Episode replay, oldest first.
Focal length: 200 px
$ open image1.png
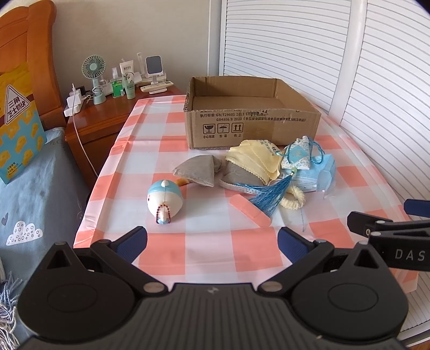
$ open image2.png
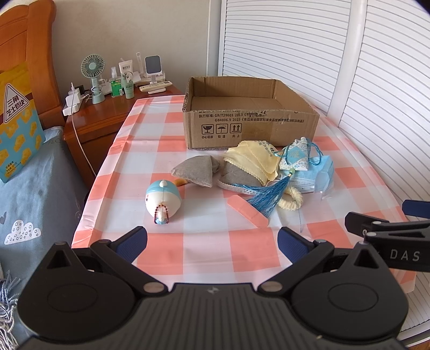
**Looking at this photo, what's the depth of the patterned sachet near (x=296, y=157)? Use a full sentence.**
The depth of the patterned sachet near (x=296, y=157) is 28.7 centimeters.

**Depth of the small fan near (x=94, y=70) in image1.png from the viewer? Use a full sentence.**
Along the camera's viewing axis, the small fan near (x=94, y=70) in image1.png is 59.9 centimeters out.

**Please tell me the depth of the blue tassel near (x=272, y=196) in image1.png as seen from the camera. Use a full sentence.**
The scene depth at the blue tassel near (x=272, y=196) in image1.png is 26.5 centimeters.

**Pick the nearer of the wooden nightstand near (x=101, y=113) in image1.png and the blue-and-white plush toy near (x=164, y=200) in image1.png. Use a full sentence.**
In the depth comparison of the wooden nightstand near (x=101, y=113) in image1.png and the blue-and-white plush toy near (x=164, y=200) in image1.png, the closer one is the blue-and-white plush toy.

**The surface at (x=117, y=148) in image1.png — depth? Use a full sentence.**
The camera is separated from the surface at (x=117, y=148) in image1.png by 36.2 centimeters.

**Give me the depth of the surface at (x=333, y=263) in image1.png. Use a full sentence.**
From where the picture was taken, the surface at (x=333, y=263) in image1.png is about 7.6 centimeters away.

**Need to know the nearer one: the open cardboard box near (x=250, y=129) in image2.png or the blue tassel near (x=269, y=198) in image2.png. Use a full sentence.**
Looking at the open cardboard box near (x=250, y=129) in image2.png and the blue tassel near (x=269, y=198) in image2.png, what sits nearer the lens is the blue tassel.

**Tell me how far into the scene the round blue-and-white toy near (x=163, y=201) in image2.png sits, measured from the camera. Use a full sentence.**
The depth of the round blue-and-white toy near (x=163, y=201) in image2.png is 22.5 centimeters.

